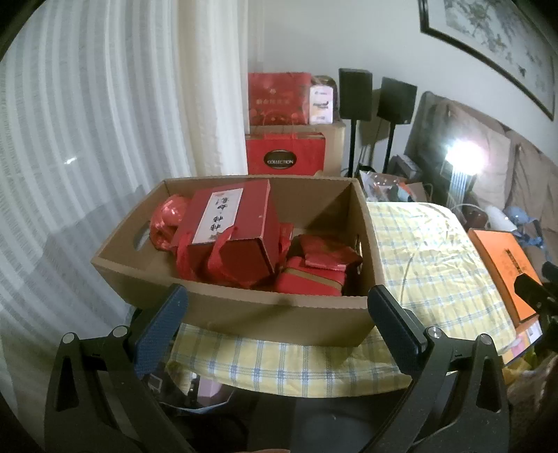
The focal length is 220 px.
[request] From the camera, how far is the red bag at pixel (167, 220)? I need it in inches. Leave out the unit.
[reply] 13.4
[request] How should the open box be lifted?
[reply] Support it from underneath with both sides held level, so the loose items inside don't spill out.
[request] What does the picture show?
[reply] An open cardboard box of red items sits on a table with a yellow checked cloth, with a curtain, speakers, a lit lamp and a sofa around it.
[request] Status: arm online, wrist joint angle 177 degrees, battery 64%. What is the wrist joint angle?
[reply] The wrist joint angle is 177 degrees.
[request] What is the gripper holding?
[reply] The gripper doesn't appear to be holding anything.
